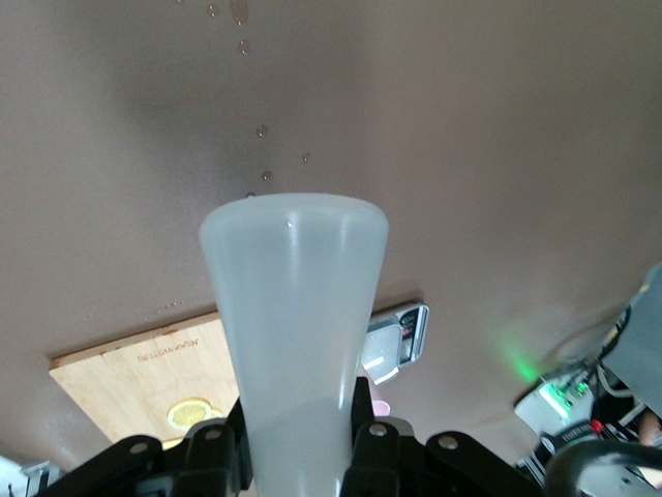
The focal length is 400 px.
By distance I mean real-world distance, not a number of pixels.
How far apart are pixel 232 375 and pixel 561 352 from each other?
841mm

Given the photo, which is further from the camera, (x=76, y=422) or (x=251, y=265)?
(x=76, y=422)

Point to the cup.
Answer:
[382, 408]

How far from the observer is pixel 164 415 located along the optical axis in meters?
0.542

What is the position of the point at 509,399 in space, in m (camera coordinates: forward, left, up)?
(1.064, -0.471, -0.399)

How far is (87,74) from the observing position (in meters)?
0.291

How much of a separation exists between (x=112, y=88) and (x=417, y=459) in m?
0.327

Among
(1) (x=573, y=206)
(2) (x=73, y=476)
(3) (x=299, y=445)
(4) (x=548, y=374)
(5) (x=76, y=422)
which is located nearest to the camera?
(2) (x=73, y=476)

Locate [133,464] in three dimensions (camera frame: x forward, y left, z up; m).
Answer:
(0.101, 0.051, -0.055)

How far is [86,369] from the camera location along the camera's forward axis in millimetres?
441

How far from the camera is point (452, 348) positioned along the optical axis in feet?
2.507

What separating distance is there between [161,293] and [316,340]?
1.190 ft

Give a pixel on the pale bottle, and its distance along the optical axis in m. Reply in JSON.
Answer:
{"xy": [295, 310], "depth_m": 0.123}

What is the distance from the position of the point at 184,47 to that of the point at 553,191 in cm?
51.8

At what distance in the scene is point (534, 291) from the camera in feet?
2.443

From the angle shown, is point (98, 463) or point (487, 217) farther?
point (487, 217)

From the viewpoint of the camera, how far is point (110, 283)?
1.330 ft

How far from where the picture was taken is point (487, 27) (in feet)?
1.257

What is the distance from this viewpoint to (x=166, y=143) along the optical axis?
1.122 ft
